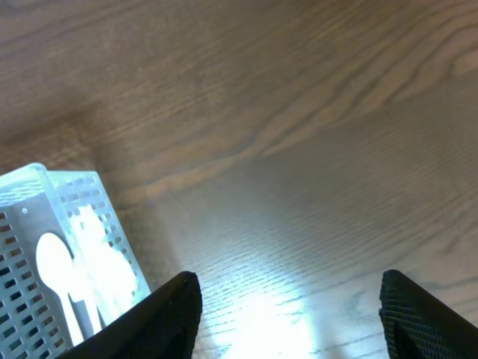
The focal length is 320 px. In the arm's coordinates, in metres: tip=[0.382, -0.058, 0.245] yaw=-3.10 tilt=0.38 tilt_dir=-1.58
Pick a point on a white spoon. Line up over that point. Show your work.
White spoon: at (54, 260)
Spot straight below the gripper: (281, 197)
Error right in the picture ≈ -0.246 m
Error up in the picture ≈ -0.071 m
Picture right, in the arm's axes = (cos(yaw), sin(yaw)) = (cos(-3.10), sin(-3.10)) = (-0.999, -0.042)
Picture up, in the arm's axes = (-sin(yaw), cos(yaw)) = (0.042, -0.999)
Move = error right × picture right + error up × picture up = -0.246 × (-0.999, -0.042) + (-0.071) × (0.042, -0.999) = (0.243, 0.081) m
Goal = tip + move = (0.382, -0.058) + (0.243, 0.081) = (0.625, 0.023) m
Length of the move = √(0.243² + 0.081²) = 0.256 m
Already lined up (within 0.02 m)? 0.256 ≥ 0.02, so no
